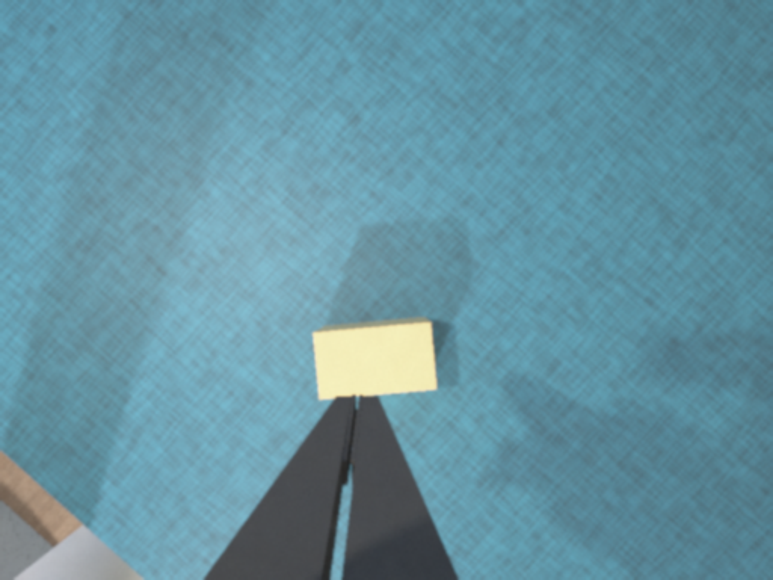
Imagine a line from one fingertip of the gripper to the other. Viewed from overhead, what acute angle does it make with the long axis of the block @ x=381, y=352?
5°

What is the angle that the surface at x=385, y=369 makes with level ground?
0°

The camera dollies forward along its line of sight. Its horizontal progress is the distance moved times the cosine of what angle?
89°

